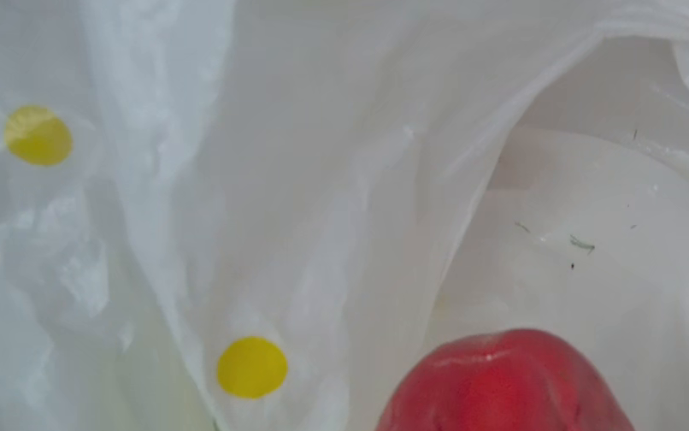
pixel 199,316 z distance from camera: 9.8 cm
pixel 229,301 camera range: 9.9 cm
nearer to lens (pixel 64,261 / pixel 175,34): pixel 175,34
